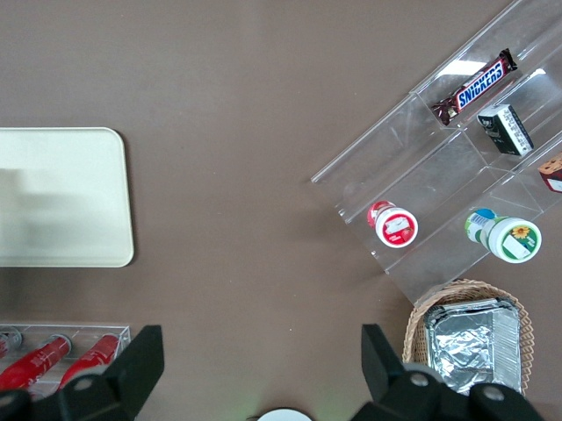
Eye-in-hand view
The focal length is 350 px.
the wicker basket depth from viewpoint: 62.3 centimeters.
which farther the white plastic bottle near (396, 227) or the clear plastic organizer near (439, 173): The clear plastic organizer.
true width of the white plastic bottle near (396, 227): 4.6 centimeters.
